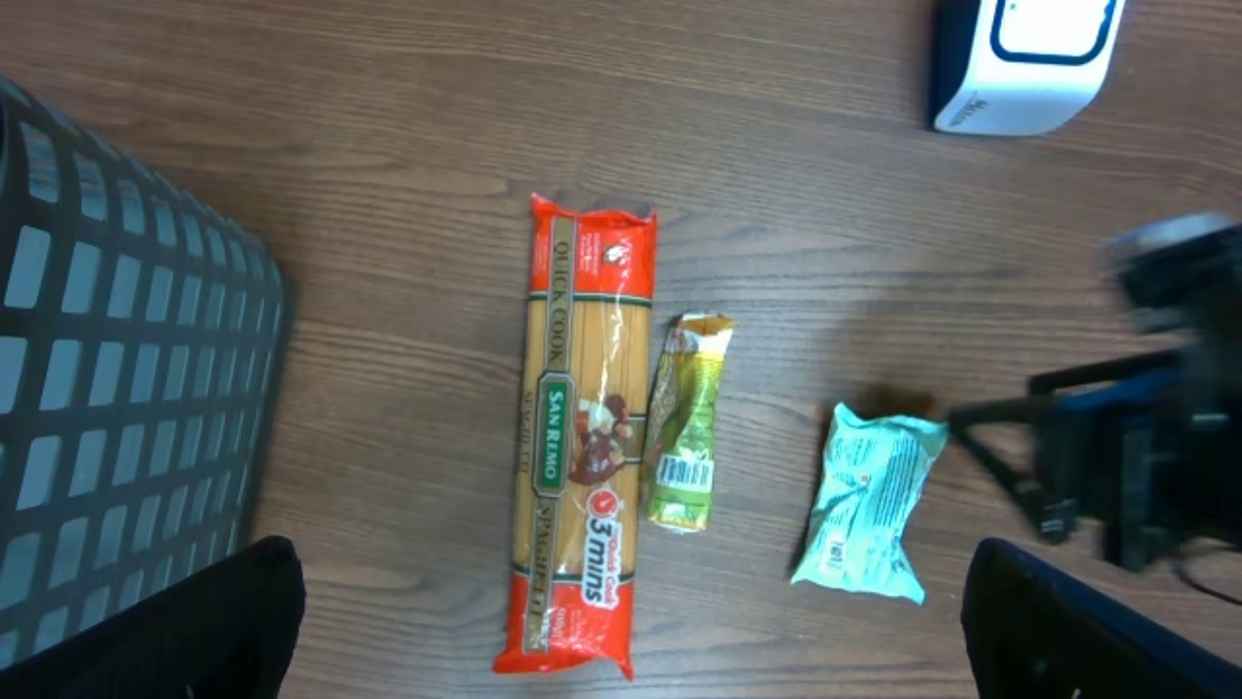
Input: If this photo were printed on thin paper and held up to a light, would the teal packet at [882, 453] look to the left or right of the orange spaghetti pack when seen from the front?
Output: right
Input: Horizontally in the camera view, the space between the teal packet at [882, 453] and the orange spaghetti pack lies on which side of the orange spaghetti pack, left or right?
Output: right
